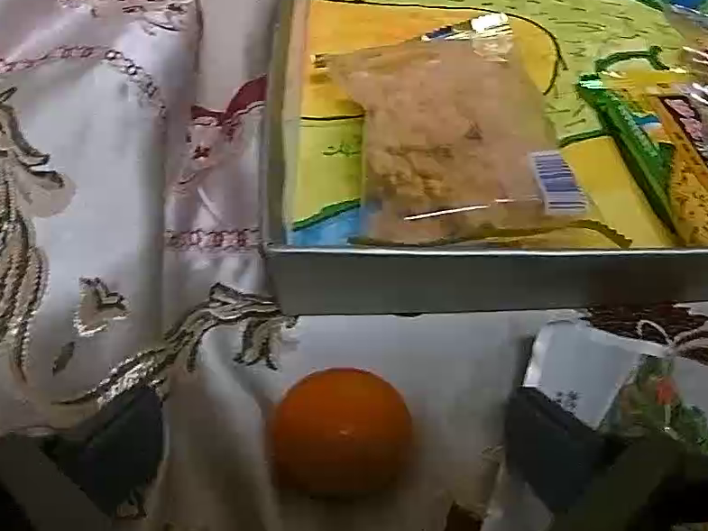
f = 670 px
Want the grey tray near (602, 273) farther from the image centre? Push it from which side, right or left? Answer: left
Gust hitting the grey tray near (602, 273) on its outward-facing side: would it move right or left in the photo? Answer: left
